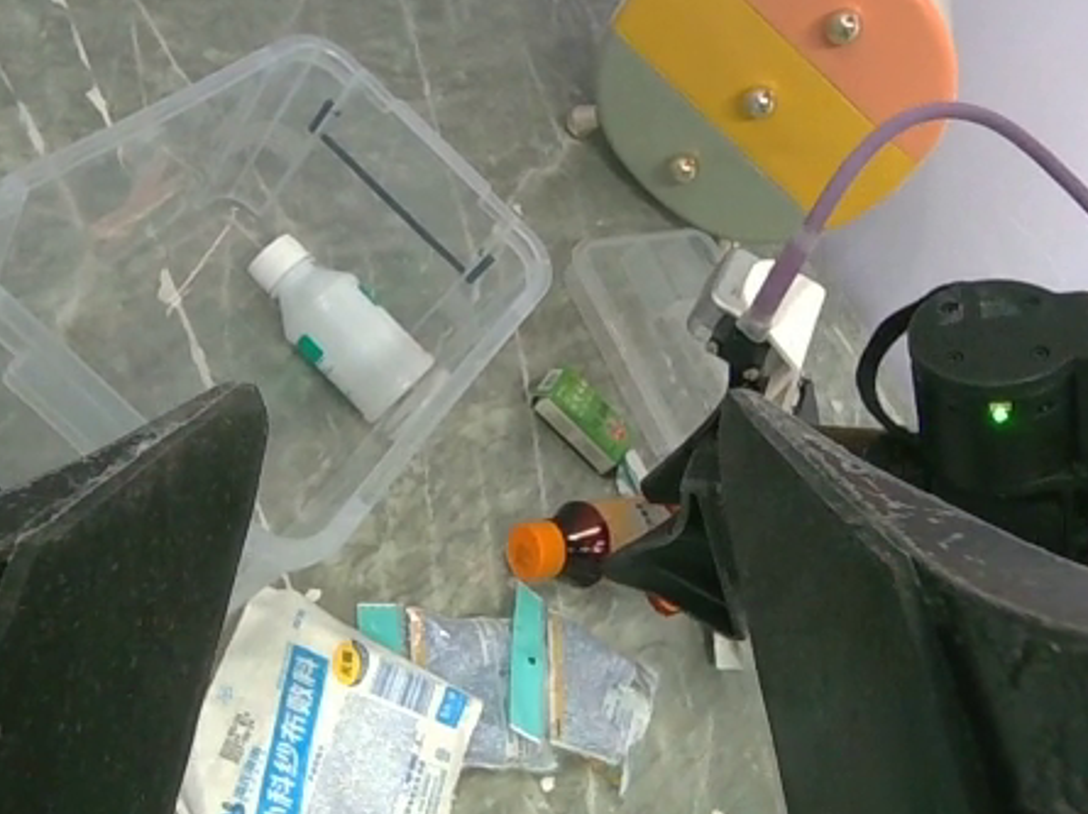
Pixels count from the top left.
**Question:** Can you estimate how wide the white bottle actually is?
**Answer:** 43 mm.

**Question:** Which sits in front relative to the camera, the white packet located at (328, 746) or the orange cap located at (536, 543)?
**Answer:** The white packet.

**Question:** What's the biggest dimension of the white bottle?
**Answer:** 101 mm.

**Question:** Distance of the white bottle from the lens?
**Answer:** 468 mm.

